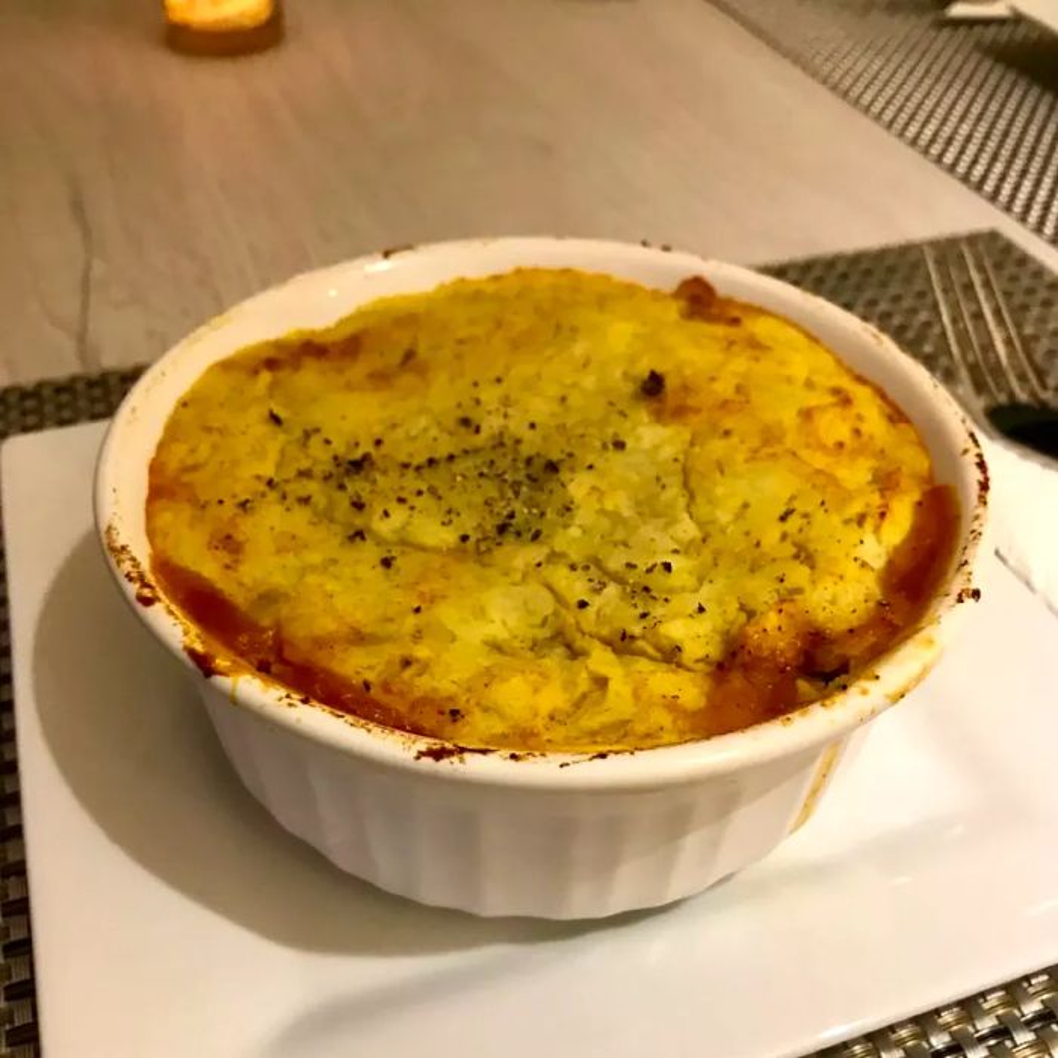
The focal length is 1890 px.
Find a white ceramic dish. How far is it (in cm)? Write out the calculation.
Location: (549, 795)
Opposite edges: (114, 566), (863, 723)
Size in the image = √((863 - 114)² + (723 - 566)²) = 765 px
Actual size ≈ 13.0 cm
Distance = focal length × actual size / size in the image = 1890 × 13.0 / 765 = 32.1 cm
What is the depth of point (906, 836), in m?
0.350
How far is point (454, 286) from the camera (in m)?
0.411
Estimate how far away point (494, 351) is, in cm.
39.1
